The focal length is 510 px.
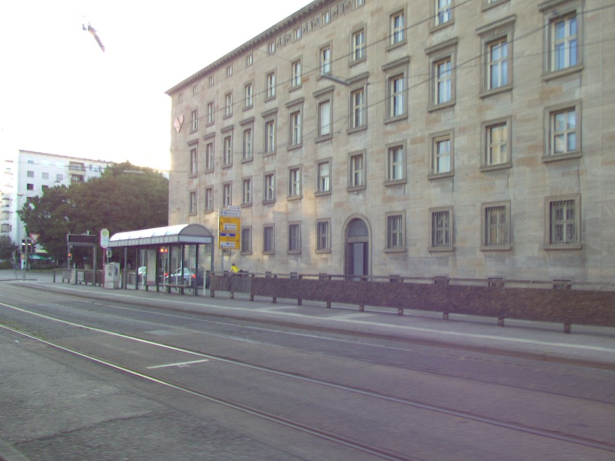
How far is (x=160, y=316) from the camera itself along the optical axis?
51.9ft

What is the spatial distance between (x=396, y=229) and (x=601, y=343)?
74.0 feet

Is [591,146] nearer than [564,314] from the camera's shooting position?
No

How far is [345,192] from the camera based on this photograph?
3510 cm

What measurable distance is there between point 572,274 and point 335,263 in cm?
1576

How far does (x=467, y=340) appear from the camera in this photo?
9650 millimetres

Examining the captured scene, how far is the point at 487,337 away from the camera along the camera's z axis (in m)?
9.81

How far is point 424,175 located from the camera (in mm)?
30066

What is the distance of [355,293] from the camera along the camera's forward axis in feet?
48.8

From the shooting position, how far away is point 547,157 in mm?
24527

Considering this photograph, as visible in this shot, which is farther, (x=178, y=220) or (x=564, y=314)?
(x=178, y=220)

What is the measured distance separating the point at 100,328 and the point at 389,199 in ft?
74.0

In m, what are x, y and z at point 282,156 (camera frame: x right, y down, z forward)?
(-2.02, -5.72, 40.90)

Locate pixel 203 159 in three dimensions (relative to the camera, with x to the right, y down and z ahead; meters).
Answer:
(-10.24, -6.78, 50.86)

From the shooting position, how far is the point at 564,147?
24325mm

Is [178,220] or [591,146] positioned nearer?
[591,146]

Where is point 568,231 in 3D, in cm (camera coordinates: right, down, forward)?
(1207, 5, 2391)

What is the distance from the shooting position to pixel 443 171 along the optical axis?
96.6 ft

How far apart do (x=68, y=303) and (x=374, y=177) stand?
1961cm

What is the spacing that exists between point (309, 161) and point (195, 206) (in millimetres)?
19282

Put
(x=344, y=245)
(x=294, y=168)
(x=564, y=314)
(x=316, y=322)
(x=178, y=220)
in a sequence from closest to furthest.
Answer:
(x=564, y=314)
(x=316, y=322)
(x=344, y=245)
(x=294, y=168)
(x=178, y=220)

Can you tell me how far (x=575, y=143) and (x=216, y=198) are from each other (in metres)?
32.6

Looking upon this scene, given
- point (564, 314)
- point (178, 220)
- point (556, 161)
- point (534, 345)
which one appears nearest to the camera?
point (534, 345)
